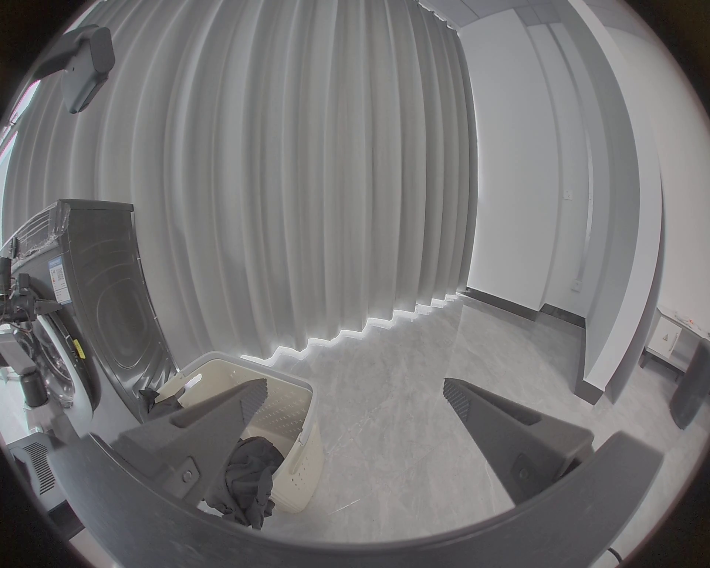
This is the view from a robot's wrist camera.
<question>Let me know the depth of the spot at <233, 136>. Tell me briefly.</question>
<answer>Close to 22.4 inches.</answer>
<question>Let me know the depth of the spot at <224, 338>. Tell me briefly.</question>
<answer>Close to 31.3 inches.</answer>
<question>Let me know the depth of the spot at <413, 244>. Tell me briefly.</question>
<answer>Close to 47.8 inches.</answer>
